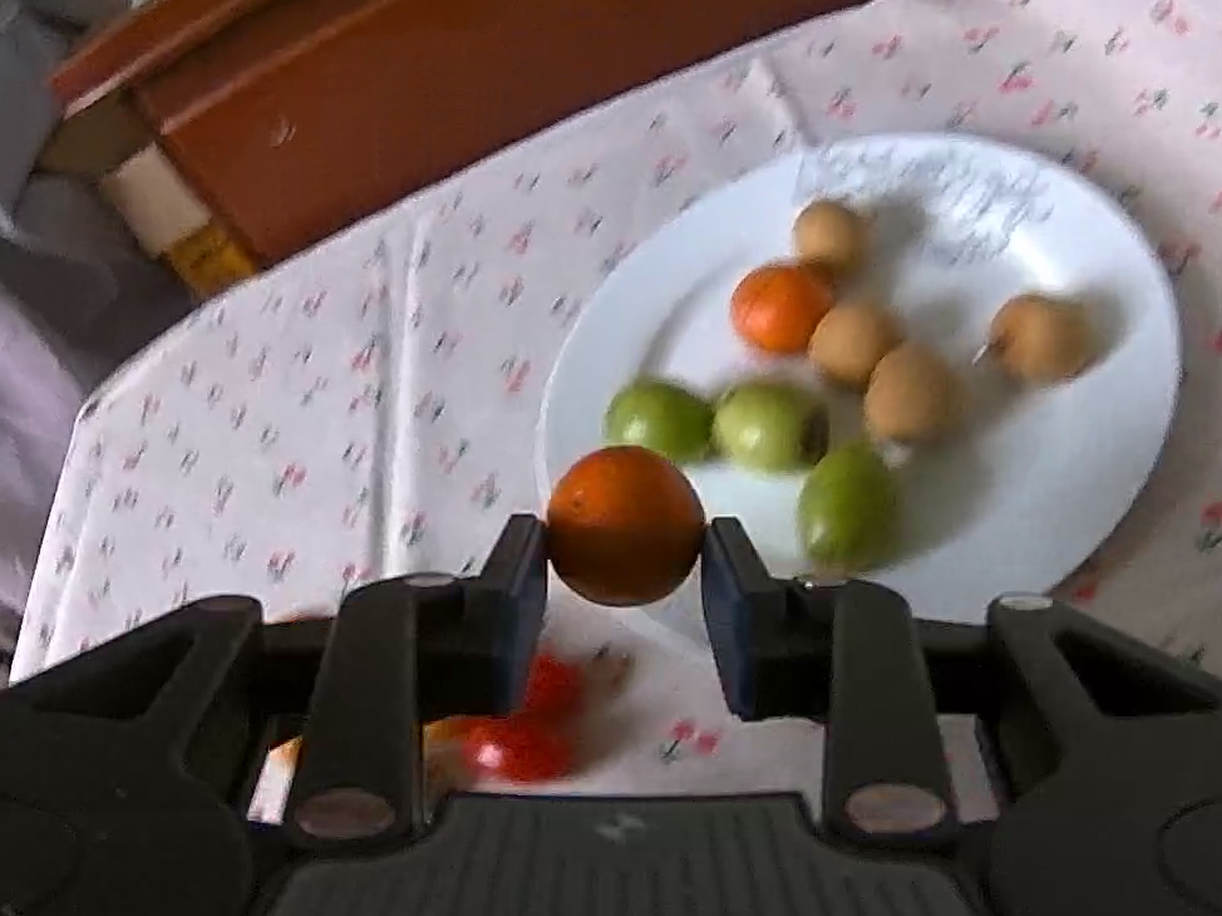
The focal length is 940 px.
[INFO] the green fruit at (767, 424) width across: 3.3 centimetres
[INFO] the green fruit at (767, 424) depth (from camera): 25.7 centimetres
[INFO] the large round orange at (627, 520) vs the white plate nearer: The large round orange
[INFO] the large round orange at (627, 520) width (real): 2.3 centimetres
